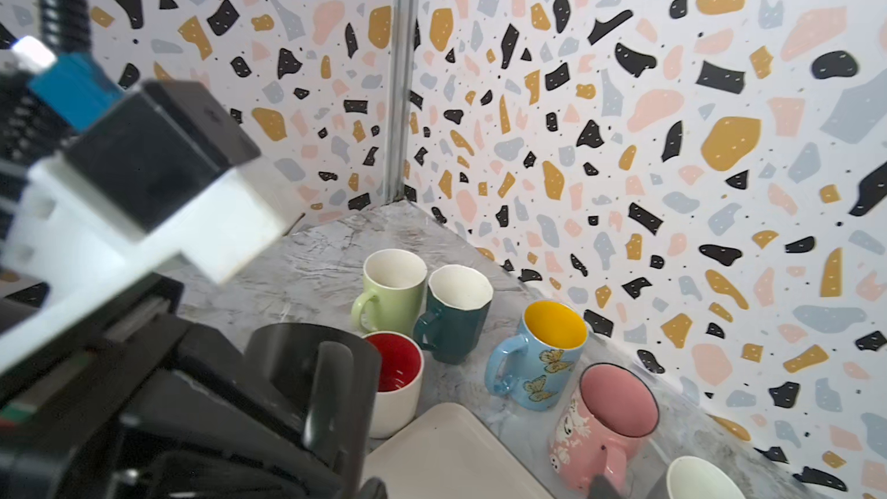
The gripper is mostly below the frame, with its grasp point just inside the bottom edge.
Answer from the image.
What direction, left or right, puts the gripper in line with the handle seen at [512, 344]?

right

Would the gripper still be short of the handle seen at [512, 344] after advancing 140 mm in the direction it points? Return a boolean.

true

